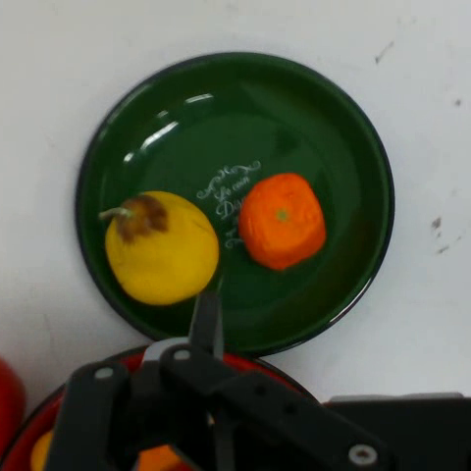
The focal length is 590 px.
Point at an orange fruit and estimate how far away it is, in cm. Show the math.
Location: (281, 220)
Opposite edges: (261, 182), (300, 260)
Apparent size = √((300 − 261)² + (260 − 182)²) = 87 px
True size ≈ 6.0 cm
Depth = focal length × true size ÷ apparent size = 590 × 6.0 ÷ 87 = 40.7 cm
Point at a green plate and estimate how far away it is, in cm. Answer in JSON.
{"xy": [218, 123], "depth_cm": 45.9}
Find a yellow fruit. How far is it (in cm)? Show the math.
Location: (161, 240)
Opposite edges: (112, 269), (210, 225)
Apparent size = √((210 − 112)² + (269 − 225)²) = 107 px
True size ≈ 7.0 cm
Depth = focal length × true size ÷ apparent size = 590 × 7.0 ÷ 107 = 38.6 cm
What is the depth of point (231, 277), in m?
0.431
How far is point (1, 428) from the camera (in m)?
0.366
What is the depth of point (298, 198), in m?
0.394
